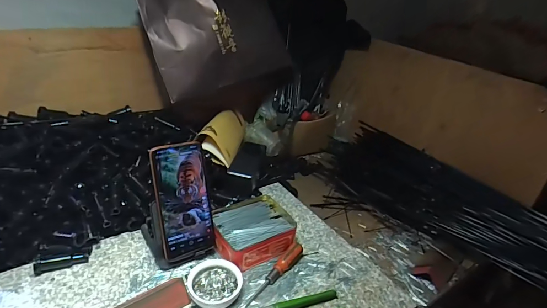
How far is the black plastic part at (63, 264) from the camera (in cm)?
48.7
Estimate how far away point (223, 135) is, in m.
0.71
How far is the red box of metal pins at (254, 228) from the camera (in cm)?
55.7
